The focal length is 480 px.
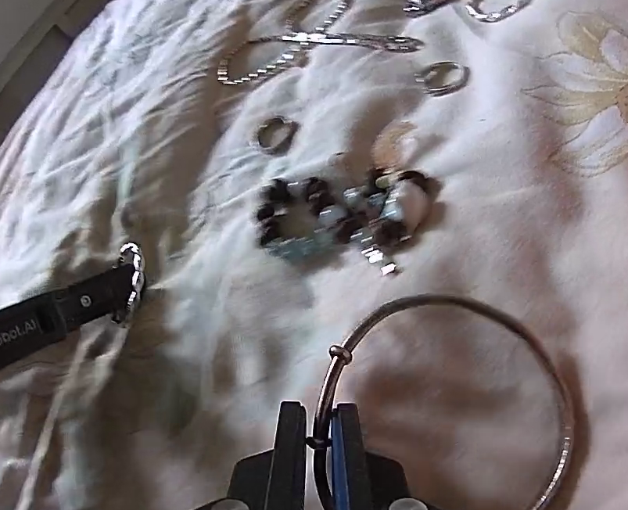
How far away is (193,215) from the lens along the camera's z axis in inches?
9.16

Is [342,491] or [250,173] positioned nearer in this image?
[342,491]

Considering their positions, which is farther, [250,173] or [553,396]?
[250,173]

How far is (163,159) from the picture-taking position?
0.254 m

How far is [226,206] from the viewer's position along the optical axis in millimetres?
220

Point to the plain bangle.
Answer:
[561,391]

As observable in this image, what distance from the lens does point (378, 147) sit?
0.601ft

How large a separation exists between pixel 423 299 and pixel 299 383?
4.8 centimetres

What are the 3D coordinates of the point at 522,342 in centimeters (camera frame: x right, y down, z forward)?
(5.5, 2.2, 11.7)

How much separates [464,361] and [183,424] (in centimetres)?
10.7

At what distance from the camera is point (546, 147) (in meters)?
0.136

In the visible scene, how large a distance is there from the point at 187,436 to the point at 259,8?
0.826 ft

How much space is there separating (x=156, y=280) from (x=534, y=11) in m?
0.209

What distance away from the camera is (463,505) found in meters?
0.106

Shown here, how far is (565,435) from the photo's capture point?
0.101 metres

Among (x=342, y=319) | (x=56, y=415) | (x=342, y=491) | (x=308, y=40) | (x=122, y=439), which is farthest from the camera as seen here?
(x=308, y=40)

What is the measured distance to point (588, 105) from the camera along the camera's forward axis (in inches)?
5.19

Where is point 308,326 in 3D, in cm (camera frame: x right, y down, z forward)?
(-0.2, 2.4, 16.1)
